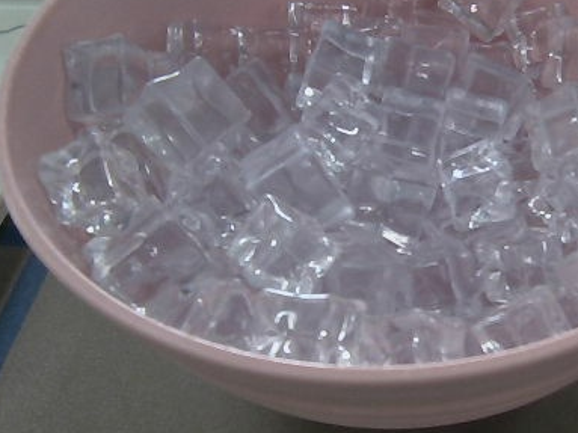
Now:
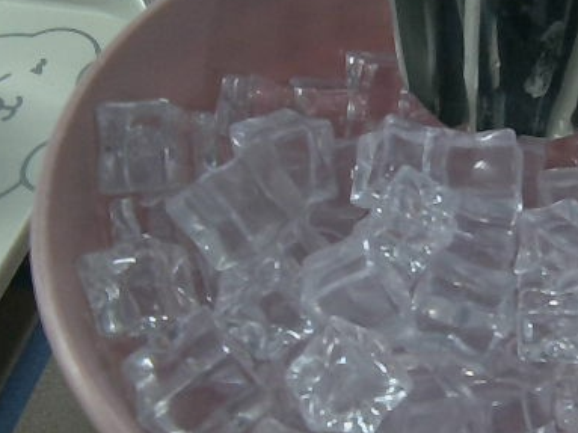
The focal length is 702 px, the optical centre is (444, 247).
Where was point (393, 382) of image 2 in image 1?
[331, 255]
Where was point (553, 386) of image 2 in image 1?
[476, 255]
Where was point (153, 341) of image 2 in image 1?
[108, 231]
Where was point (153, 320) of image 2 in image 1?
[109, 213]
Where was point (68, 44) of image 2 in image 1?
hidden
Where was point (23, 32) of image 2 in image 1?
out of view
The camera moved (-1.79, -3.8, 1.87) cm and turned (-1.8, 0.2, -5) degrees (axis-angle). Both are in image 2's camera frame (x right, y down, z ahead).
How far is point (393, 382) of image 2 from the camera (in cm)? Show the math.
In image 1: (331, 255)
Lens distortion: small
With the camera's turn undone = (331, 255) rotated by (1.8, -0.2, 5) degrees = (329, 223)
Shift in y = 223 - 382 = -159 px
Pixels from centre = 223 - 247 = -24 px
Depth = (focal length * move down - pixels from centre * move ahead) / shift = (702 * (-3.8) - (-24) * 1.87) / (-159) = (-2667.6 - (-44.88)) / (-159) = -2622.72 / (-159) = 16.5 cm
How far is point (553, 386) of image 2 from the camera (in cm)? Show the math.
In image 1: (476, 255)
Lens distortion: small
With the camera's turn undone = (476, 255) rotated by (1.8, -0.2, 5) degrees = (474, 236)
Shift in y = 236 - 386 = -150 px
Pixels from centre = 236 - 247 = -11 px
Depth = (focal length * move down - pixels from centre * move ahead) / shift = (702 * (-3.8) - (-11) * 1.87) / (-150) = (-2667.6 - (-20.57)) / (-150) = -2647.03 / (-150) = 17.6 cm
